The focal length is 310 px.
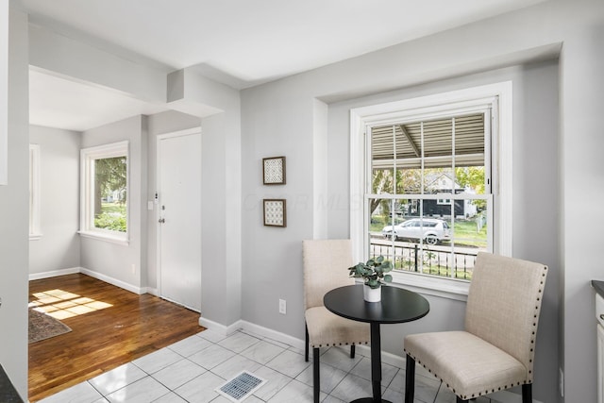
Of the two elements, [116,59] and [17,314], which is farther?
[116,59]

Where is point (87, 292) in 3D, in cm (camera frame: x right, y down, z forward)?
(-300, 127, 438)

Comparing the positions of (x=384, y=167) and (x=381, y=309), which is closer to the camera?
(x=381, y=309)

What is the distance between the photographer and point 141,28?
2084mm

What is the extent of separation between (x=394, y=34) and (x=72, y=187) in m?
5.63

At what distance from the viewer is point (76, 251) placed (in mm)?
5398

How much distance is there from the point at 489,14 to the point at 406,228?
5.13 ft

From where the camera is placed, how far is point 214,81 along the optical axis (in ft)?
9.79

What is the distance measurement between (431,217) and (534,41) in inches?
50.8

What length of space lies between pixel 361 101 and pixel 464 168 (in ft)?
3.31

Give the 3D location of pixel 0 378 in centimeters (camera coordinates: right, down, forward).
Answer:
(-77, 45, 80)

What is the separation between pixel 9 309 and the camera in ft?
6.10

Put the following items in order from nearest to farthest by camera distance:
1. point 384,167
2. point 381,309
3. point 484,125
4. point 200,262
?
point 381,309 → point 484,125 → point 384,167 → point 200,262

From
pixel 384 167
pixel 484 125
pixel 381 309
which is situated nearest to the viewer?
pixel 381 309

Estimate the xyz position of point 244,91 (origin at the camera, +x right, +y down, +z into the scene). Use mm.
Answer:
(-585, -1132, 3207)

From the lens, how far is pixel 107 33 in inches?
84.2

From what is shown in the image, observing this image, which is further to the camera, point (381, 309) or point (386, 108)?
point (386, 108)

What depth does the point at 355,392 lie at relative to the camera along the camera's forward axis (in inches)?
85.8

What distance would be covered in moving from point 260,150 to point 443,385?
2465mm

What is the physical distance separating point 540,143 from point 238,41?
7.06 ft

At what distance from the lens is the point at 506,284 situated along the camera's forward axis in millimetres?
1852

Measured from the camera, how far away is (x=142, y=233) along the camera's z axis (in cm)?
432

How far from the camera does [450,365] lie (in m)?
1.63
